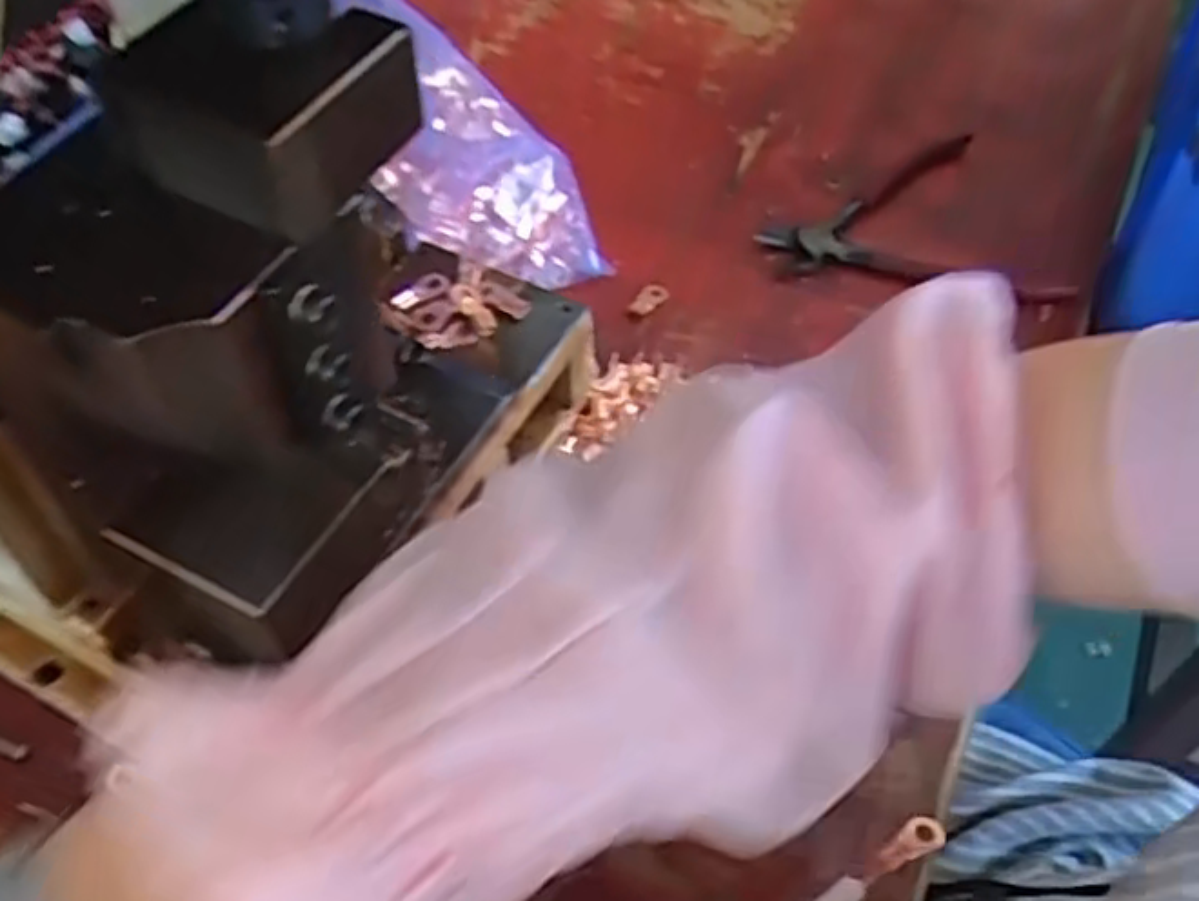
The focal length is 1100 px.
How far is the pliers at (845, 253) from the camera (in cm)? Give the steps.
Edge pixels: (759, 245), (1073, 288)
Actual size parallel to the image plane ≈ 15.6 cm
Size in the image = sqrt((1073 - 759)^2 + (288 - 245)^2) = 317 px
Distance = focal length * actual size / size in the image = 1100 * 15.6 / 317 = 54.1 cm
